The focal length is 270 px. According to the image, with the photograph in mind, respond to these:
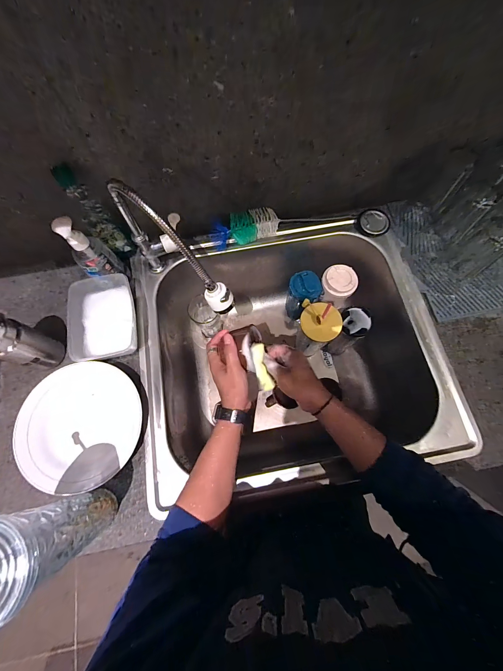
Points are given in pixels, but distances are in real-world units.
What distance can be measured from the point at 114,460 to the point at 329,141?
714 mm

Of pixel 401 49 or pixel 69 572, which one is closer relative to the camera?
pixel 401 49

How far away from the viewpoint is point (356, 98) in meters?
0.446

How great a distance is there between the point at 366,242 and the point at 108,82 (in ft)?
1.846

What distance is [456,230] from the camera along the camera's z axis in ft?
1.799

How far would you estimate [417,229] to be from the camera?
0.628 meters

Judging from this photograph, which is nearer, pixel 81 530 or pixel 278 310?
pixel 81 530

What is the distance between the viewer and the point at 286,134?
47.2 centimetres

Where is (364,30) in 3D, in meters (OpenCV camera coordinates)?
(0.156, -0.420, 0.369)

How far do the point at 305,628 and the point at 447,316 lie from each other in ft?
1.927

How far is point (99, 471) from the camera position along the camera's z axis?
0.476 m

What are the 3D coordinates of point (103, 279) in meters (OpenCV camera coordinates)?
(-0.308, -0.117, 0.557)

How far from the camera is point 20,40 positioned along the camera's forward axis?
1.037ft

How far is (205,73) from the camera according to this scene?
376mm

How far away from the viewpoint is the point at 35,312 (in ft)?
1.979

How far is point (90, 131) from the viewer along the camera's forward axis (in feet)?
1.358

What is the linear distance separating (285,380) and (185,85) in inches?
18.09

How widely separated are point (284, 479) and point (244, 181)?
0.581 metres

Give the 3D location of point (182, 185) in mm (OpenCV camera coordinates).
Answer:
(-137, -301, 537)

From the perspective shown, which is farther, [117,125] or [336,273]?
[336,273]

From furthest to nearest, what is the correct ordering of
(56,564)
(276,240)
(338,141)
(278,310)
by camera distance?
1. (278,310)
2. (276,240)
3. (338,141)
4. (56,564)

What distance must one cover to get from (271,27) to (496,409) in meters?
0.722

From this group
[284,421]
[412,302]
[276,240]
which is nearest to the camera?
[412,302]
